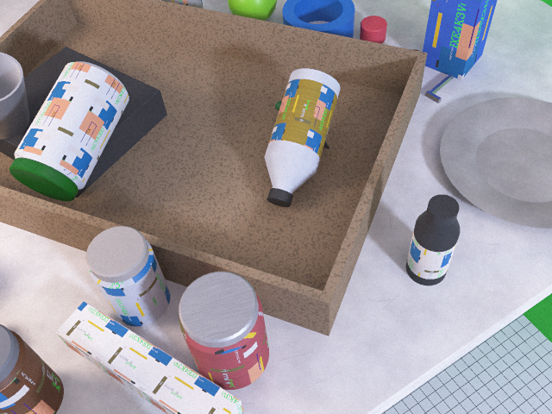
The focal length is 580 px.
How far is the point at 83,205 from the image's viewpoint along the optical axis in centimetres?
74.7

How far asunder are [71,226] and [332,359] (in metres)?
0.330

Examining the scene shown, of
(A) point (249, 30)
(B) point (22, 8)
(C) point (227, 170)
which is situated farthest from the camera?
(B) point (22, 8)

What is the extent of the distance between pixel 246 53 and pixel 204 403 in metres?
0.545

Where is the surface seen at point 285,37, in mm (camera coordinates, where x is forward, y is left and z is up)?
(838, -13, 246)

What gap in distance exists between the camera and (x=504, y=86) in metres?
0.837

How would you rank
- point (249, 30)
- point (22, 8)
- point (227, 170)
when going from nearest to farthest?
point (227, 170)
point (249, 30)
point (22, 8)

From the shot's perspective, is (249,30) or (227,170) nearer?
(227,170)

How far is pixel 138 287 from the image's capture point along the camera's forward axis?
578mm

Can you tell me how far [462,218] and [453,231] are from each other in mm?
132

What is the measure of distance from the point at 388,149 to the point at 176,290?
11.65 inches

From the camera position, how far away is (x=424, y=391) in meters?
1.328

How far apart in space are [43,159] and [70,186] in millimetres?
42

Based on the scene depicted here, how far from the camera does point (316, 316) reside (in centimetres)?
59.6

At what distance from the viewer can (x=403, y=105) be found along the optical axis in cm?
72.0

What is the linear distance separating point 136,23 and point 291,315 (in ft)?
1.880

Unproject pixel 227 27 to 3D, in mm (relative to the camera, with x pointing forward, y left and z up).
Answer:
(865, 73, 269)

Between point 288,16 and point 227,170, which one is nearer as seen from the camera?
point 227,170

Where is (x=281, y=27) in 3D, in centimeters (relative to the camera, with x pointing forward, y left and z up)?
(83.1, -0.8, 25.8)

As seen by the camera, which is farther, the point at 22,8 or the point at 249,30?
the point at 22,8

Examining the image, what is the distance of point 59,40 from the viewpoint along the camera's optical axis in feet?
3.158

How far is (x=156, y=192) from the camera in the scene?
2.469ft

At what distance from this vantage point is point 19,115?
73.6cm
